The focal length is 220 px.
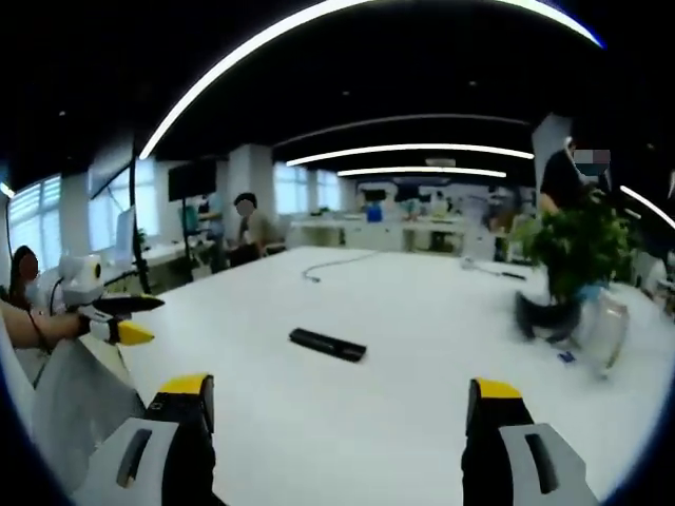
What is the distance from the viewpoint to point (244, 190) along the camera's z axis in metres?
3.440

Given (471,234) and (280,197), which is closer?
(471,234)

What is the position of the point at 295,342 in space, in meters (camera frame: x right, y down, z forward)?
(-0.081, 0.135, 0.404)

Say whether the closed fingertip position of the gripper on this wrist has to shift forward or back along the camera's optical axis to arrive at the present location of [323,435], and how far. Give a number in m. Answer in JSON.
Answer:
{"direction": "forward", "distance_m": 0.081}

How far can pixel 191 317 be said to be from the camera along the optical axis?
0.491 meters

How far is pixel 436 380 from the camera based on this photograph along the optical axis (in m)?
0.284

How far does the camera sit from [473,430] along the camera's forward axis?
60mm

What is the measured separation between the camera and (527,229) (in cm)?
42.1

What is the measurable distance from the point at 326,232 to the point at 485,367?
352.3 centimetres

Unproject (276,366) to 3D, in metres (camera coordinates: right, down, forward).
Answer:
(-0.102, 0.158, 0.337)

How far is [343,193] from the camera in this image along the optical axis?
17.621 feet

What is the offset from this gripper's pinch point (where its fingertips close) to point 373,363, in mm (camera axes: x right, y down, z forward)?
(47, 96, 214)

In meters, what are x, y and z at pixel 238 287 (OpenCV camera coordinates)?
(-0.343, 0.055, 0.714)

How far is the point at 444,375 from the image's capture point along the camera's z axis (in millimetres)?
289

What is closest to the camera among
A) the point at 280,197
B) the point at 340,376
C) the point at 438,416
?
the point at 438,416

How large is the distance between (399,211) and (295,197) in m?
2.715

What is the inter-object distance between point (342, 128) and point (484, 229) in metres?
2.848

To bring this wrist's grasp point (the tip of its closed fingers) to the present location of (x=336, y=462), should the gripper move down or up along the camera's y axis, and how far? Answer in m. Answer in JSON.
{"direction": "down", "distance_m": 0.148}

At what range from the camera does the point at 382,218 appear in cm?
338.4

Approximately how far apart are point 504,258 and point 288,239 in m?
2.612

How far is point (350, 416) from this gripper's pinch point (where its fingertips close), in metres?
0.168

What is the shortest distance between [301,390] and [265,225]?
2267 mm

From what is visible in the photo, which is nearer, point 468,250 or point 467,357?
point 467,357

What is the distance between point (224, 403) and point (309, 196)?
17.811ft

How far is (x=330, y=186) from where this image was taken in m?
5.355

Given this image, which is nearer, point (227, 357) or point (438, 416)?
point (438, 416)

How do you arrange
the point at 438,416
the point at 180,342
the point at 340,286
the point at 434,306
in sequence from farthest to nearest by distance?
1. the point at 340,286
2. the point at 434,306
3. the point at 180,342
4. the point at 438,416
